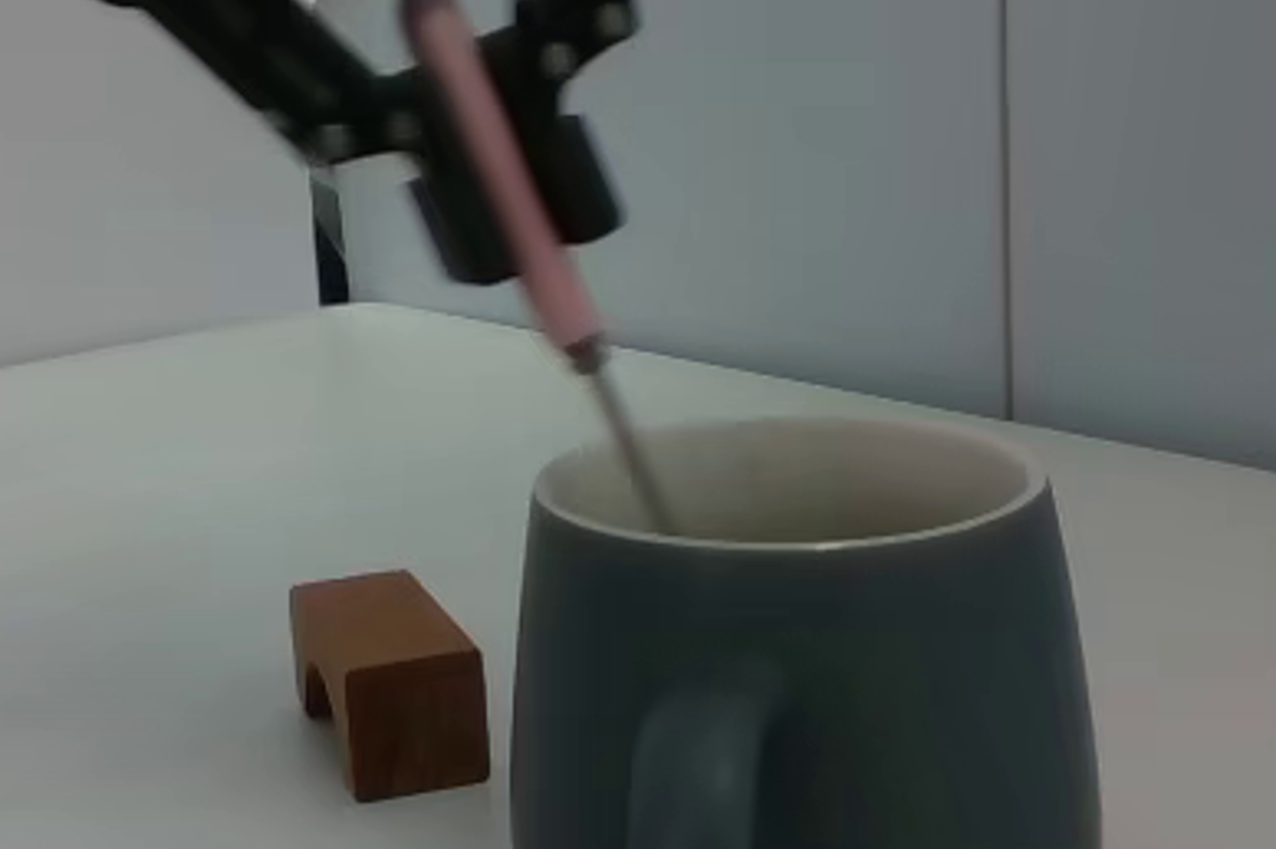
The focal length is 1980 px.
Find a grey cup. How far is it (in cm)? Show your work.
Position in the image: (804, 797)
Edge pixels: (516, 795), (1089, 743)
Span in pixels = √((1089 - 516)² + (795 - 743)²) = 575 px
Physical span ≈ 8.4 cm
Depth = focal length · physical span / span in pixels = 1980 · 8.4 / 575 = 28.9 cm
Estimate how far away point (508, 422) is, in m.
0.74
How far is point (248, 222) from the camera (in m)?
0.99
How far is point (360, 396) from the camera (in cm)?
80.8
